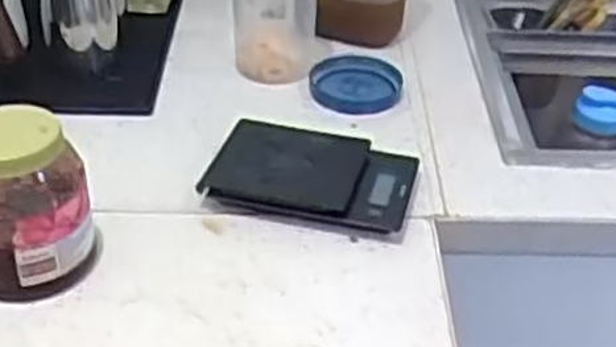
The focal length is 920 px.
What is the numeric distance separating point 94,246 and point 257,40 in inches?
15.72

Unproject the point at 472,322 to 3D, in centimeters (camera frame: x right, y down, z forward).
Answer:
(17.3, 15.6, 96.9)

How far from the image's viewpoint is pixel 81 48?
106.2 cm

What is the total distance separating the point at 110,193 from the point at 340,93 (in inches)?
11.91

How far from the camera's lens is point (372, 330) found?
736 mm

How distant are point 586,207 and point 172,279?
1.297 feet

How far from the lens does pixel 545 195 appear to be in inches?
34.91

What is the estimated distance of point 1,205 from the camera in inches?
27.51

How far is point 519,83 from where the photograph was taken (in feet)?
3.863

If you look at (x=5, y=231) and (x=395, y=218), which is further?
(x=395, y=218)

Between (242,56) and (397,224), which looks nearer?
(397,224)

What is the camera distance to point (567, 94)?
1183 millimetres

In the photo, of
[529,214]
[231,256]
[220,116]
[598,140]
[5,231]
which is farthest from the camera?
[598,140]

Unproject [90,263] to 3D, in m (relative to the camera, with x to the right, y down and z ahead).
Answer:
(-0.183, 0.076, 0.785)

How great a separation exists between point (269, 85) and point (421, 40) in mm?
207

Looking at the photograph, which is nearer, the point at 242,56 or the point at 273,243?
the point at 273,243

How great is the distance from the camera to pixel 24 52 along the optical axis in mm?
1023

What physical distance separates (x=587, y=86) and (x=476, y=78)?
16.7cm

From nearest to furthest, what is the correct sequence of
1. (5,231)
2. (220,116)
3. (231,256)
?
(5,231) < (231,256) < (220,116)

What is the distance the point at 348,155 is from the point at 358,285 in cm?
15.6

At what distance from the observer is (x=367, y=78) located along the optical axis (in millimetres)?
1053

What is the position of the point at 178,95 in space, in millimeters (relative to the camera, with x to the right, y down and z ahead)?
(-143, -86, 1020)

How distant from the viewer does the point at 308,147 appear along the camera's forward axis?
89.0cm
